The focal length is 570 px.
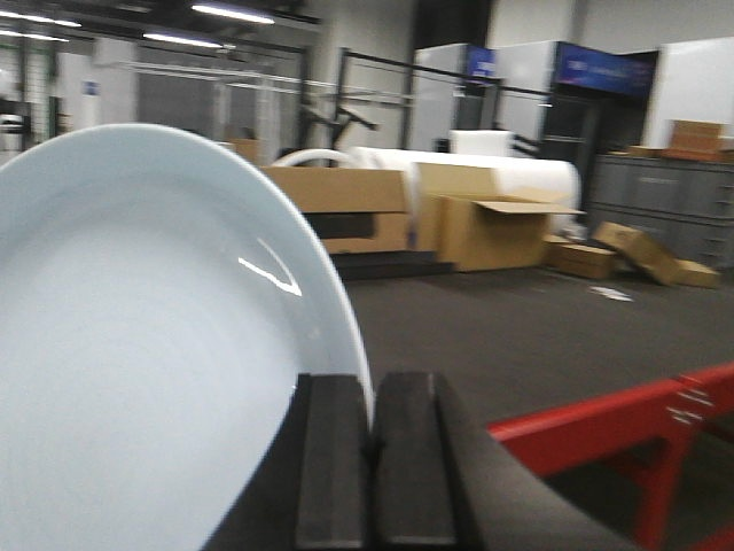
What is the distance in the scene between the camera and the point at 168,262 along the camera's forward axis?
0.18 meters

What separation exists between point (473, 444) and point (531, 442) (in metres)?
0.76

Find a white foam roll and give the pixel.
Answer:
(390, 160)

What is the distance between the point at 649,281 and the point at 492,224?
59.9 cm

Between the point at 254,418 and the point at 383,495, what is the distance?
0.09 m

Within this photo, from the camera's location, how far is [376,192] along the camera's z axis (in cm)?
136.9

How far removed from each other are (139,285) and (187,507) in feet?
0.23

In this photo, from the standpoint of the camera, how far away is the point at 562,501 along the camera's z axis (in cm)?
7.9

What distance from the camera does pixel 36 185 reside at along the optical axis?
184mm

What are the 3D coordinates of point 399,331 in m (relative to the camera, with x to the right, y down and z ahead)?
(0.076, 0.163, 1.225)

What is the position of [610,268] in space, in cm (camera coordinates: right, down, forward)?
(84.0, 4.2, 194.7)

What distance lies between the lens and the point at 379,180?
1.38m

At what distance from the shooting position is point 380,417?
0.327 feet

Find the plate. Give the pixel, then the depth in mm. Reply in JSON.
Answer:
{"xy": [148, 366], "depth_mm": 177}

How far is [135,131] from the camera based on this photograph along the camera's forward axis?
175 millimetres

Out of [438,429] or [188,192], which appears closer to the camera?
[438,429]

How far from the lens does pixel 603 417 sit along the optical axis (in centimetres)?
84.6

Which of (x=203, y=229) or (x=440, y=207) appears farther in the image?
(x=440, y=207)

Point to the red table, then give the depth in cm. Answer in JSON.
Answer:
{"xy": [596, 423], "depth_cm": 83.9}

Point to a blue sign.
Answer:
(603, 69)

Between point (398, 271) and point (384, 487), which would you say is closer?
point (384, 487)
